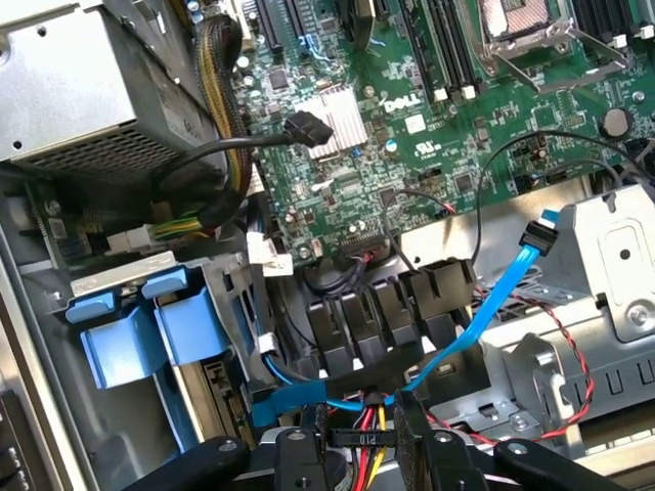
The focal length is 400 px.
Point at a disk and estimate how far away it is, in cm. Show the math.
Position in the image: (139, 332)
Edge pixels: (115, 322), (135, 381)
Span in pixels = sqrt((135 - 115)^2 + (381 - 322)^2) = 62 px
Actual span: about 2.6 cm
Depth = focal length * actual span / span in pixels = 400 * 2.6 / 62 = 16.8 cm
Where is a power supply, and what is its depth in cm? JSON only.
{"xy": [72, 91], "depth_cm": 15.2}
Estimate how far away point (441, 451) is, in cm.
10.0
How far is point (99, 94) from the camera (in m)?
0.152
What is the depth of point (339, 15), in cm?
27.9
